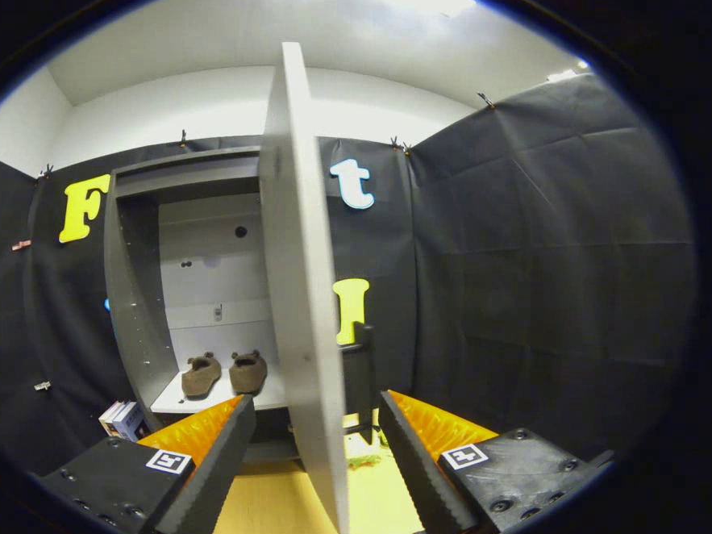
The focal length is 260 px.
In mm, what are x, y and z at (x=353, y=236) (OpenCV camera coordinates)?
(-8, -142, 1077)

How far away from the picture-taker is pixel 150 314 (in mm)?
526

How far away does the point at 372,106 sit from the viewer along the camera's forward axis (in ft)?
4.061

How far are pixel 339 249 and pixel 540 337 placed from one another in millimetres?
848

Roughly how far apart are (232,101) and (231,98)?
25mm

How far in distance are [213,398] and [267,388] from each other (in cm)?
14.2

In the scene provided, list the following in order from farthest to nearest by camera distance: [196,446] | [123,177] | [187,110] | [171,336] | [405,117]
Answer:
[405,117]
[187,110]
[171,336]
[123,177]
[196,446]

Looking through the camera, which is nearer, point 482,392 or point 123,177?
point 123,177

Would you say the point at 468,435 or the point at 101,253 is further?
the point at 101,253

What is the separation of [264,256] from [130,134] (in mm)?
1058

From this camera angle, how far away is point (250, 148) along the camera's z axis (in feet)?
1.501

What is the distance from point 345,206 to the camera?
1078 millimetres

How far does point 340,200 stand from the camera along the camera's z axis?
1.073m

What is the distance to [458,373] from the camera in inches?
39.72

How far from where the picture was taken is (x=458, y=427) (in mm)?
90

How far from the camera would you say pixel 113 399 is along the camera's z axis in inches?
22.11

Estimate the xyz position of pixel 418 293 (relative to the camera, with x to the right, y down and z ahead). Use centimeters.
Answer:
(28.3, 13.1, 117.1)
